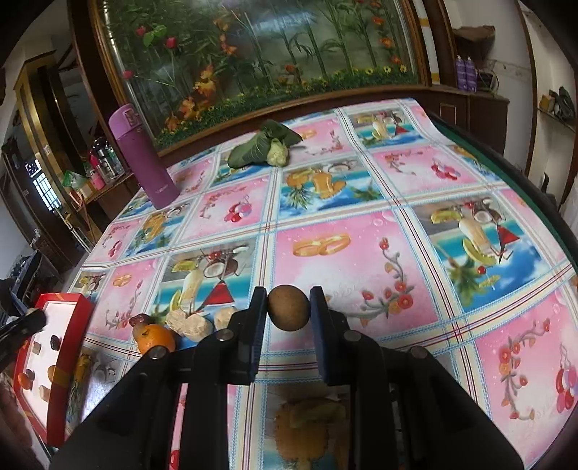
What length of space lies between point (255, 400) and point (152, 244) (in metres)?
0.286

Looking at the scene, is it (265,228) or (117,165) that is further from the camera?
(117,165)

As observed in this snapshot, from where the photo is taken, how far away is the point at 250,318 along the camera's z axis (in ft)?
0.281

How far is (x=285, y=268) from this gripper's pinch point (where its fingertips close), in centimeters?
6.8

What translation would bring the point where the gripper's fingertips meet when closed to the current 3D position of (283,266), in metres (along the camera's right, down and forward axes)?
(-0.004, -0.011, 0.069)

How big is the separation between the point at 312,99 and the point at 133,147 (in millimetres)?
962

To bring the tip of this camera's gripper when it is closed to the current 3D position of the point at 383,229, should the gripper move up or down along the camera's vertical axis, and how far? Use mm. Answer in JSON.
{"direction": "up", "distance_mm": 45}

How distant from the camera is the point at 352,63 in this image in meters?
0.903

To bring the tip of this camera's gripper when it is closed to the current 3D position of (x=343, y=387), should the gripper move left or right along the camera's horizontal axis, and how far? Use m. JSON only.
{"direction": "right", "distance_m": 0.034}

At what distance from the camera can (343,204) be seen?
9.46 inches

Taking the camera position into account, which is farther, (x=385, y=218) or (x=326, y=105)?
(x=326, y=105)

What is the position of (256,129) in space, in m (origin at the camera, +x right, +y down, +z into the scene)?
(-0.165, -0.600, 1.113)

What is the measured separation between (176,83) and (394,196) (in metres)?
1.378

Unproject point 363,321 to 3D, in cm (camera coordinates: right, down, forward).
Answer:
(5.3, 5.7, 14.0)

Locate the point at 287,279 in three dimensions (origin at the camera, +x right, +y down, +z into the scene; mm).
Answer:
(1, 35, 186)

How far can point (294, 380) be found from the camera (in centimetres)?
12.3

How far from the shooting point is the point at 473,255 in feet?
0.463

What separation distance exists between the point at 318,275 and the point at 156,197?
1.209 ft

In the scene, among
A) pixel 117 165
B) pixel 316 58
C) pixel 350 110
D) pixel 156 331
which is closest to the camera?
pixel 156 331

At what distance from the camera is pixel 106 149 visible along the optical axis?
1.220 metres

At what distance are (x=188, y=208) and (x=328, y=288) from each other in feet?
0.942

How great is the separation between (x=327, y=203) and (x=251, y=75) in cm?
115.2

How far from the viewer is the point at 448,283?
0.135 meters

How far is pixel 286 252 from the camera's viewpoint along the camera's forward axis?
20.9 centimetres

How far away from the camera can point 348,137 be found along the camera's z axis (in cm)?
37.6

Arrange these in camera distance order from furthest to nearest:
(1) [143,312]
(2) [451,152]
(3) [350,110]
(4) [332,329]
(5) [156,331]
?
(3) [350,110]
(2) [451,152]
(1) [143,312]
(5) [156,331]
(4) [332,329]

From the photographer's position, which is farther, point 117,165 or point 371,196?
point 117,165
